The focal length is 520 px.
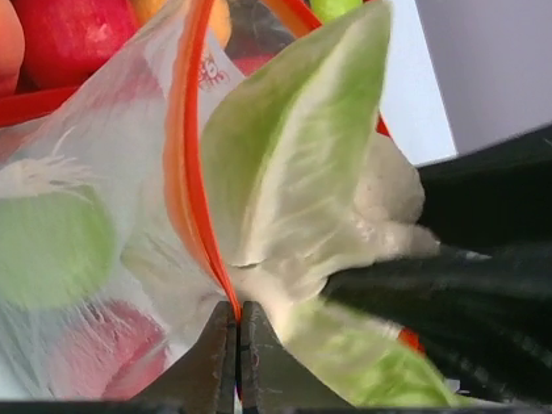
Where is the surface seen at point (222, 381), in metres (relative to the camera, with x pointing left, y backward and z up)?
(0.009, -0.086, -0.030)

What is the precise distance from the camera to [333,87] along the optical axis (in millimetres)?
143

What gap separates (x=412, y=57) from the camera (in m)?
0.698

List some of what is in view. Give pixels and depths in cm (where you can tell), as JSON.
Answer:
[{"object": "green apple", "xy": [37, 249]}, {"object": "cauliflower", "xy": [306, 157], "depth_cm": 14.5}, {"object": "red apple", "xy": [76, 19], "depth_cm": 30.1}, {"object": "red fruit", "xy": [103, 347]}]

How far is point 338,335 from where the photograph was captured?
16.1 cm

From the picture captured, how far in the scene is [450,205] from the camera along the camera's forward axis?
0.172 metres

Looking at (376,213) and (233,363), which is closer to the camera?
(233,363)

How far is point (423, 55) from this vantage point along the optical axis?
72.1 centimetres

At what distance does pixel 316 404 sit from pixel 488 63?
0.773 metres

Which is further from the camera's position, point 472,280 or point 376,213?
point 376,213

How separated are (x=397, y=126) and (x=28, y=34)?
0.463 metres

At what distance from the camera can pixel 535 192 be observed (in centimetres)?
16.1

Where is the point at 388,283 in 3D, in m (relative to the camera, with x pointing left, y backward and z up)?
(-0.033, -0.155, -0.023)

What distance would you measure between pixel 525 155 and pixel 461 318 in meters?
0.052

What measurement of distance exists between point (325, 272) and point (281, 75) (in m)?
0.059

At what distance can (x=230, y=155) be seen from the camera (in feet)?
0.485

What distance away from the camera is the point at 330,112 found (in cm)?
14.4

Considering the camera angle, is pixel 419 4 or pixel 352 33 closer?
pixel 352 33
